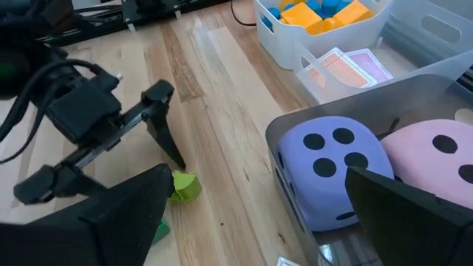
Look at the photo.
### Align with the purple die @ (329,166): left or right?
right

### Check the distance from my fingertips to the pink die @ (433,159). [cm] Just the number.
15.7

